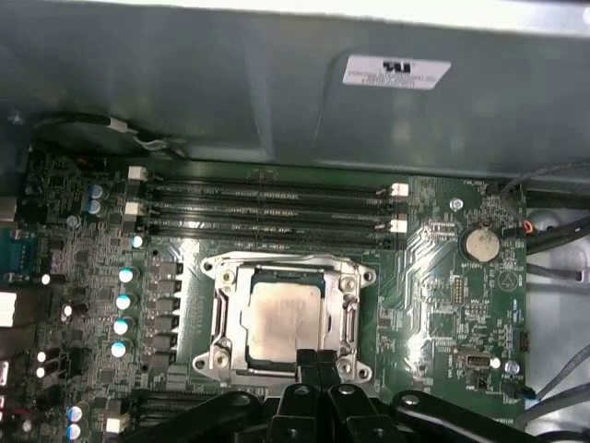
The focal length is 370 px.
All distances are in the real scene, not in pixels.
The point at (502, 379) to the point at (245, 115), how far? The distance separating the point at (502, 379) and the point at (245, 115) is roughly 20.6 cm.
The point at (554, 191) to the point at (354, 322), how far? The distance separating the point at (554, 191) and the point at (354, 322) is roughly 15.9 cm.
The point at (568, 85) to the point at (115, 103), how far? The distance separating the point at (568, 85) and the point at (115, 103) is roughly 16.8 cm.
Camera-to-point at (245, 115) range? The camera sees the point at (245, 115) at a depth of 15.8 cm.
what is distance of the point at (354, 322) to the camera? The estimated depth of the point at (354, 322) from the camera is 20.8 cm.
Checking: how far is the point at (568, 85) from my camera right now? The point at (568, 85) is at a depth of 11.2 cm.
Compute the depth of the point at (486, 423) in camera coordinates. From where the picture was taken, the point at (486, 423) is about 9.6 cm away.
